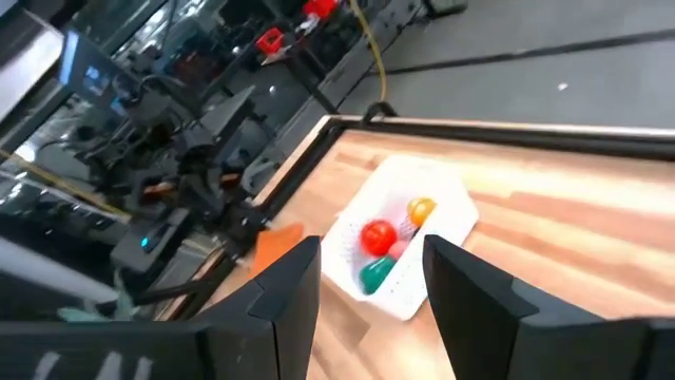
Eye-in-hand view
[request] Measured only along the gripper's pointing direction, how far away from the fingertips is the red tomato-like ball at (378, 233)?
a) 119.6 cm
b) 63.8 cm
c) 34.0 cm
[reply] c)
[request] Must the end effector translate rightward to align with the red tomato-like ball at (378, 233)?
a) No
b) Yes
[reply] b)
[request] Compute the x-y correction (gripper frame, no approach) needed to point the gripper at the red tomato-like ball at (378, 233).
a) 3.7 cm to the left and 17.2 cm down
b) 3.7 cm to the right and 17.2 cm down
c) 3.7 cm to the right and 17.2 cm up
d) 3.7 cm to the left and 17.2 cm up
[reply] b)
